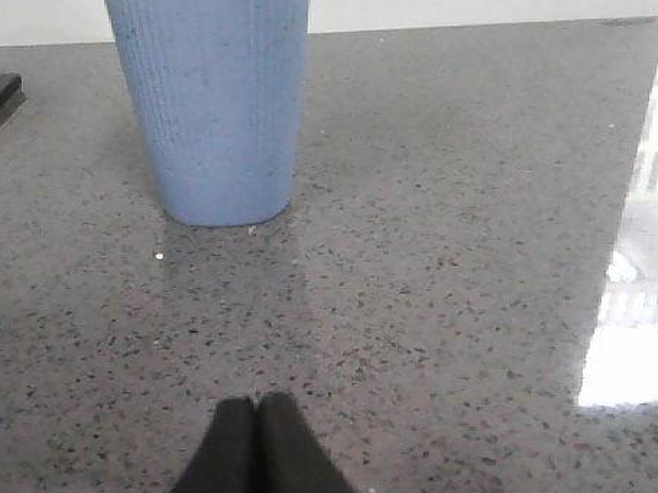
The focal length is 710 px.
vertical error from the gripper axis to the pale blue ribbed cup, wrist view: up by 6.7 centimeters
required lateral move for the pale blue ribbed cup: left
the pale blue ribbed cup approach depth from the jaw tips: 15.0 centimeters
